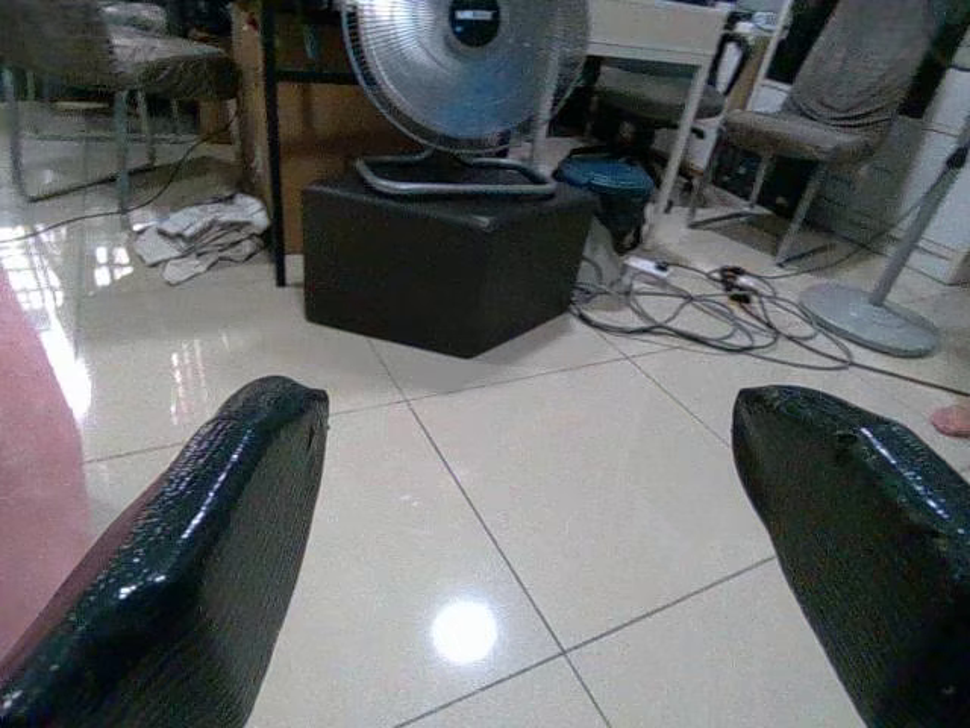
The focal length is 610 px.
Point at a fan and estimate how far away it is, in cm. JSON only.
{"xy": [463, 53], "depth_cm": 106.2}
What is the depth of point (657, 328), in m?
1.41
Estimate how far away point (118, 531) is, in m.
0.06
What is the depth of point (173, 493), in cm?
6.5
